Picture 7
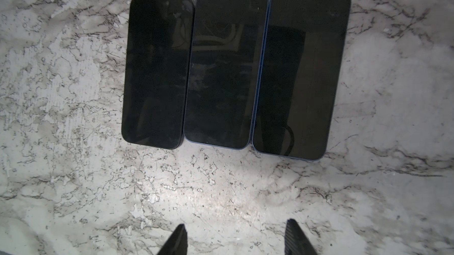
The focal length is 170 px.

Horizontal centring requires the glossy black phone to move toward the left.
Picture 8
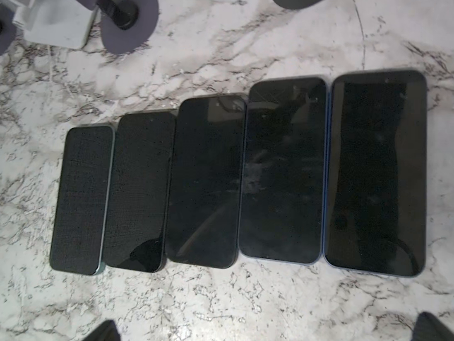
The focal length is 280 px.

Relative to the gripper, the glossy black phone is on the right.
